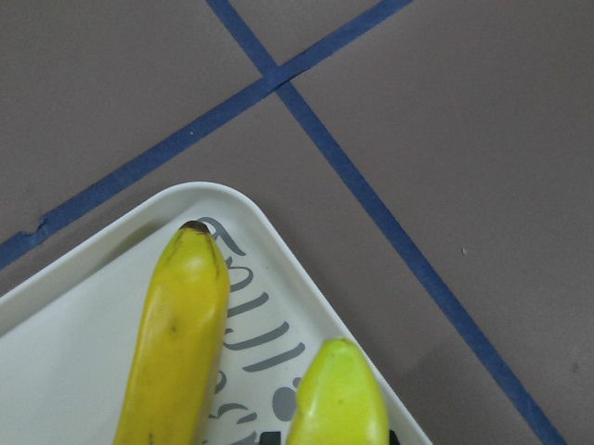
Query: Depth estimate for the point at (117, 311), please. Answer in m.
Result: 0.192 m.
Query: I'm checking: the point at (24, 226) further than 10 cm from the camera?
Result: Yes.
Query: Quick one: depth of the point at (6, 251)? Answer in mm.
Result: 193 mm.
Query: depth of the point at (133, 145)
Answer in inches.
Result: 8.2 in.
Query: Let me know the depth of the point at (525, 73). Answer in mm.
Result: 237 mm.
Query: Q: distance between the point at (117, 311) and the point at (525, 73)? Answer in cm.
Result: 24.3 cm.
